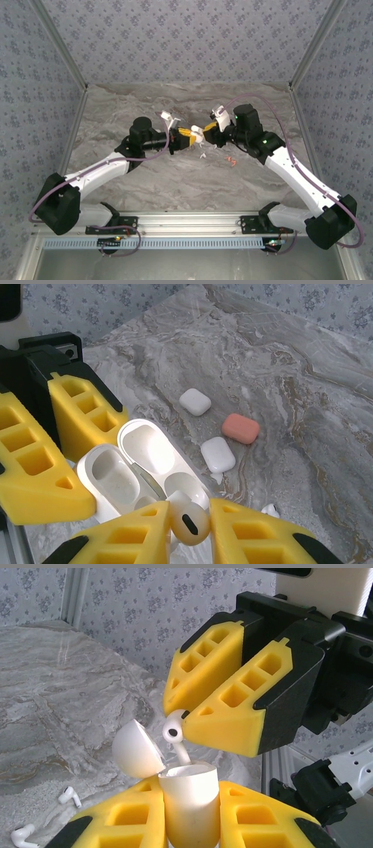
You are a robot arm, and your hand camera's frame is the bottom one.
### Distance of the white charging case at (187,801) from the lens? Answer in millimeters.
73mm

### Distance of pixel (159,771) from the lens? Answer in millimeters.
84mm

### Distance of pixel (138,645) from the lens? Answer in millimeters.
728mm

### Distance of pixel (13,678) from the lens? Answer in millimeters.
431mm

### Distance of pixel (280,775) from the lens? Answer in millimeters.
573mm

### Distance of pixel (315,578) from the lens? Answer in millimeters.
118mm

